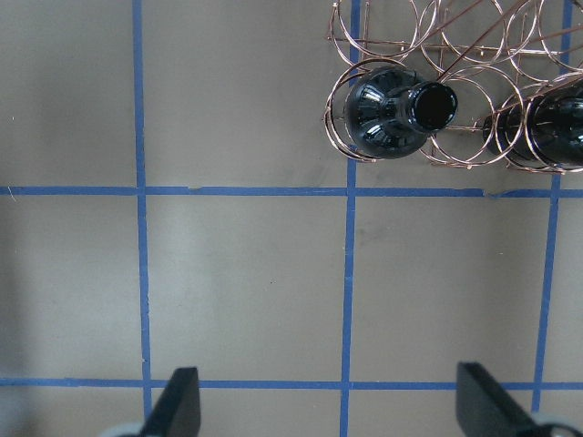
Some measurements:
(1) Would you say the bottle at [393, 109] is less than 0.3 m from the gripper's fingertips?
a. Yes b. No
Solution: a. Yes
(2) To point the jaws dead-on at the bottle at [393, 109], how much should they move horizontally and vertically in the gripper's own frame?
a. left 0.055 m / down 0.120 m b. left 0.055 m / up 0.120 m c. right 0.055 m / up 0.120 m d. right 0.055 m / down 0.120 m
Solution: c. right 0.055 m / up 0.120 m
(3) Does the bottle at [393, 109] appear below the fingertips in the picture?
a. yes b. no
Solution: b. no
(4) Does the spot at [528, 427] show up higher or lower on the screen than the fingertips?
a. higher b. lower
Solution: b. lower
